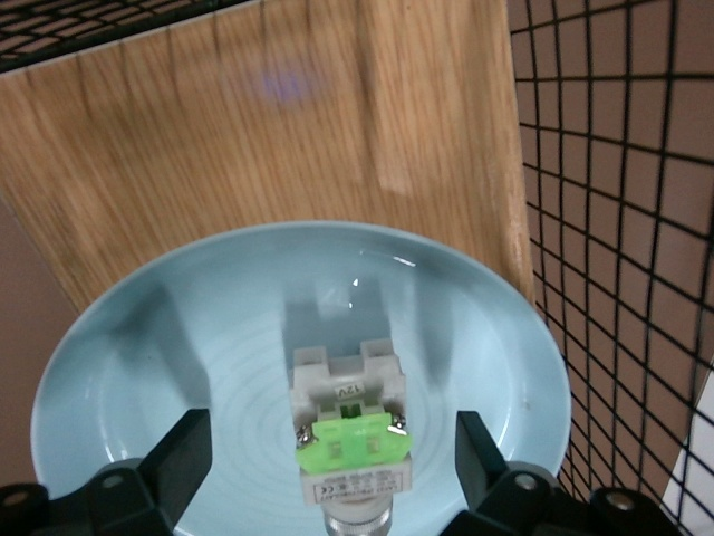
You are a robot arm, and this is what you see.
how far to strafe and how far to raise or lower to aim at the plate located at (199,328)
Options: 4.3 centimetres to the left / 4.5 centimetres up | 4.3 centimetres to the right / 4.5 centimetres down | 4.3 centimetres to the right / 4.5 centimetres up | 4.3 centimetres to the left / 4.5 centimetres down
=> 4.3 centimetres to the left / 4.5 centimetres up
